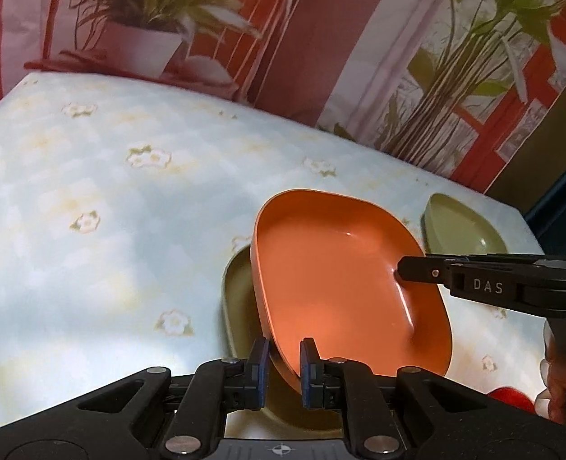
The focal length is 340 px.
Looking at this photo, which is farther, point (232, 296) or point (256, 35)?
point (256, 35)

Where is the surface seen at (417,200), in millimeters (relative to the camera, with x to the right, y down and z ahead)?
(176, -42, 416)

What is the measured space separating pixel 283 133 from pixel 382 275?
0.252 metres

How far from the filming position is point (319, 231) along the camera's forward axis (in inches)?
8.76

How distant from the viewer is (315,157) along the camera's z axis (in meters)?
0.393

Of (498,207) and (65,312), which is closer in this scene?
(65,312)

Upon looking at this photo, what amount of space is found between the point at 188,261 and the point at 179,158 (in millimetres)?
122

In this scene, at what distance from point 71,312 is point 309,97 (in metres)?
0.447

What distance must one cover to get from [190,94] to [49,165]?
0.226 m

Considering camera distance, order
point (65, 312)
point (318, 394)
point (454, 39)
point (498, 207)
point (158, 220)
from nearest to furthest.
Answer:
point (318, 394) → point (65, 312) → point (158, 220) → point (454, 39) → point (498, 207)

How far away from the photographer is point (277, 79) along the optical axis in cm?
47.6

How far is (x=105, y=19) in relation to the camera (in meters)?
0.380

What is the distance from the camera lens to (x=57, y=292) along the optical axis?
174mm

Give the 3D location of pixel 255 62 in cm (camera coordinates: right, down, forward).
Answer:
(-4.1, -25.0, 45.6)

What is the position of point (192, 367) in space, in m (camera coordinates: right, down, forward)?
(-0.053, 0.079, 0.179)

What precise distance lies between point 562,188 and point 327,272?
75.3 centimetres

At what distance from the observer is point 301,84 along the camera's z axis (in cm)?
48.2

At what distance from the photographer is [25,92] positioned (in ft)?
0.995

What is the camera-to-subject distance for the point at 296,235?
213 mm

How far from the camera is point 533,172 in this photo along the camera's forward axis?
0.568 meters

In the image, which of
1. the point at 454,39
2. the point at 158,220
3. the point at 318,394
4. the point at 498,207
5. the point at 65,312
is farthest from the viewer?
the point at 498,207

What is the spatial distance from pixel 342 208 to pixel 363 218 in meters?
0.018

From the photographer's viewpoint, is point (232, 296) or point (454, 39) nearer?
point (232, 296)
